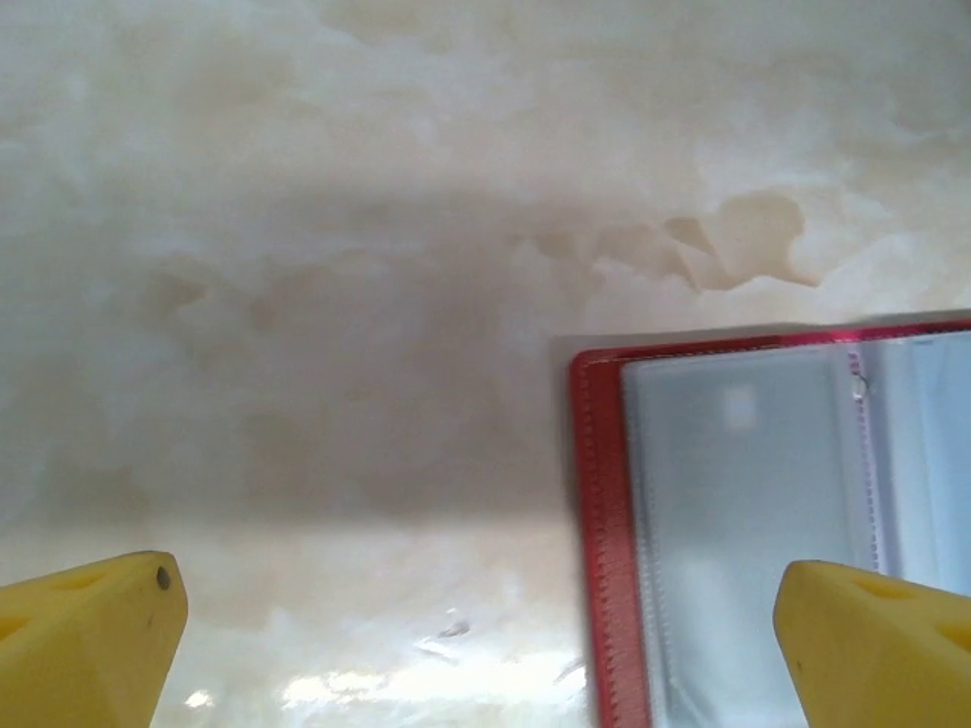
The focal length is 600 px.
the wallet L/R: right
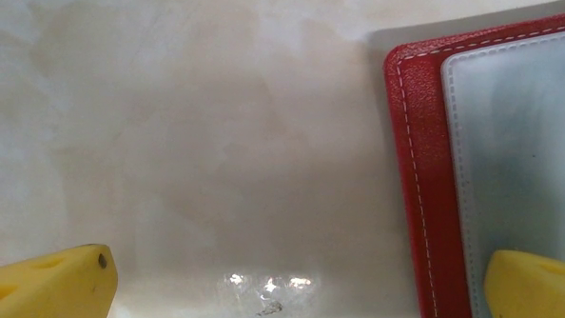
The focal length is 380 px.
the wallet L/R: right
